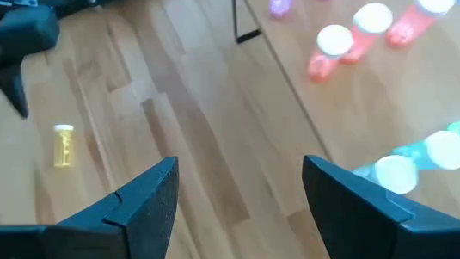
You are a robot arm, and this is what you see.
If the robot turns its camera a little to the left, does the white cap seen at (449, 149) move toward the middle of the view?
=> No
After the wrist spins the camera 360 degrees about its viewing axis, where does the white cap seen at (449, 149) appear, right or left?
=> Right
